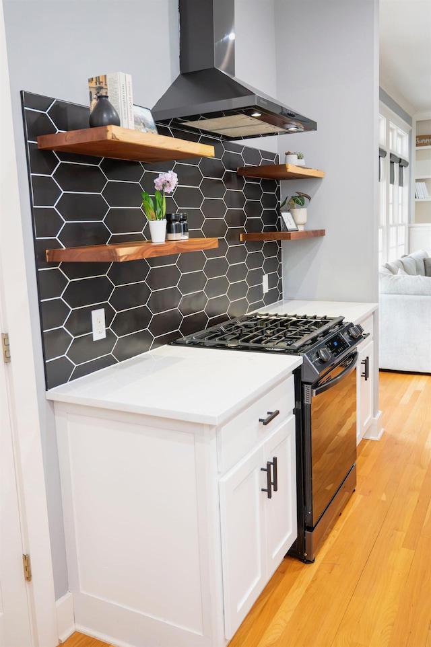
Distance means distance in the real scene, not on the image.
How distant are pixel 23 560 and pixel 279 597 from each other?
37.4 inches

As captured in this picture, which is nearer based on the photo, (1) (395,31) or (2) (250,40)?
(2) (250,40)

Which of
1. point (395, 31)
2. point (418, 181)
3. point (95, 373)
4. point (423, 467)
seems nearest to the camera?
point (95, 373)

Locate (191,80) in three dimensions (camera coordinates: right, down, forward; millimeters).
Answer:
(-102, -1039, 2371)

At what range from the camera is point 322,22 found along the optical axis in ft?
10.7

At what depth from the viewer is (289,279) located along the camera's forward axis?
3.67 m

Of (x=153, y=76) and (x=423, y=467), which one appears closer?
(x=153, y=76)

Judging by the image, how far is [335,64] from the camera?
3.28 m

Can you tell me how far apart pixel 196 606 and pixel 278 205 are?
2.54 m

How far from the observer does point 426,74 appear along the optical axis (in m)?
6.25

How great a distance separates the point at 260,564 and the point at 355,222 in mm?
2188

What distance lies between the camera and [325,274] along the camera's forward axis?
3543 mm

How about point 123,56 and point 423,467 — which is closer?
point 123,56

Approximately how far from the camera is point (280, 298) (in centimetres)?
367

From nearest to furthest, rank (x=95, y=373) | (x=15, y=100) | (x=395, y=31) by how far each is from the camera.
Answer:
(x=15, y=100), (x=95, y=373), (x=395, y=31)

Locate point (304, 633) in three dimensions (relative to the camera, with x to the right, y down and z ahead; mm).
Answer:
(307, 1069, 1910)

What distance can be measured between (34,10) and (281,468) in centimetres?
174

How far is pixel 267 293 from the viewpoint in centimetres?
347

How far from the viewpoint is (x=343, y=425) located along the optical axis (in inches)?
101

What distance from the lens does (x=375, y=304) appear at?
3391 mm

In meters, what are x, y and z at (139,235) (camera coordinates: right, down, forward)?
(-0.31, -0.36, 2.27)

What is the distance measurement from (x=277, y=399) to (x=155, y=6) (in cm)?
169

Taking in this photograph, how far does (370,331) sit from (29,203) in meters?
2.28
